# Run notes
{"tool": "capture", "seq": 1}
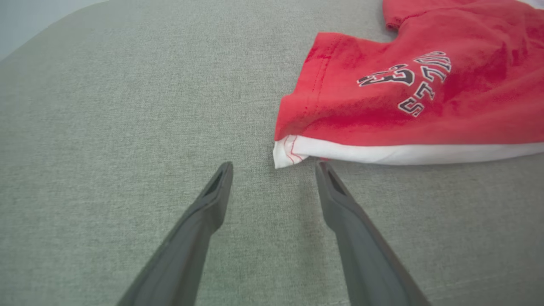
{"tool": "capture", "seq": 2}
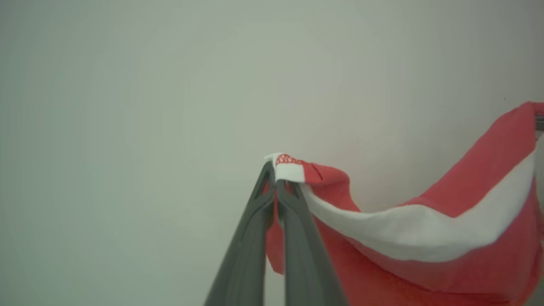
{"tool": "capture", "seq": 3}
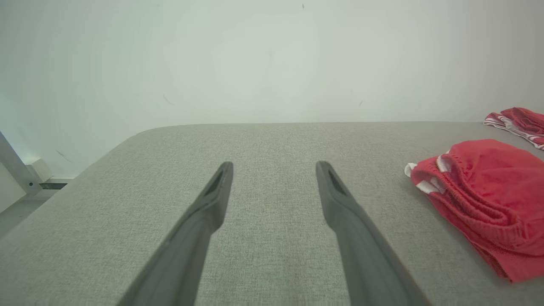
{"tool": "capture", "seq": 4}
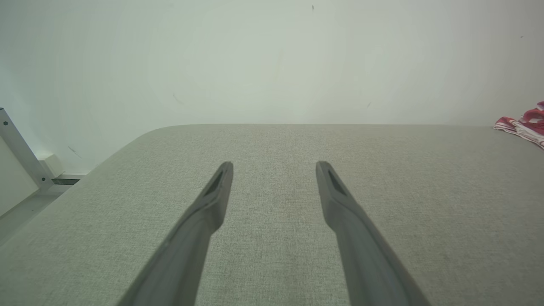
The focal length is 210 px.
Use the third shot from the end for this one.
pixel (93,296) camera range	10.4 in
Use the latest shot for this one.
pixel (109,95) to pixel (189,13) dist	14.8 in
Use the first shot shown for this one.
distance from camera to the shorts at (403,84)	5.0 in
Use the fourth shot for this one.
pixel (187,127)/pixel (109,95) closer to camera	pixel (187,127)
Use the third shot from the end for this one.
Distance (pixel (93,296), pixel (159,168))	7.7 in
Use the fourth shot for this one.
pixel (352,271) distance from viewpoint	2.6 in
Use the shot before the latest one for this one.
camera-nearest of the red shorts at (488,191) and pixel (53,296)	pixel (53,296)
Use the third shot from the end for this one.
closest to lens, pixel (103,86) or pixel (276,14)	pixel (103,86)
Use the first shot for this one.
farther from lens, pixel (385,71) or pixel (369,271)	pixel (385,71)
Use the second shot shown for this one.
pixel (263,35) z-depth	13.8 in
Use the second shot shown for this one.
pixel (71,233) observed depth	10.2 in
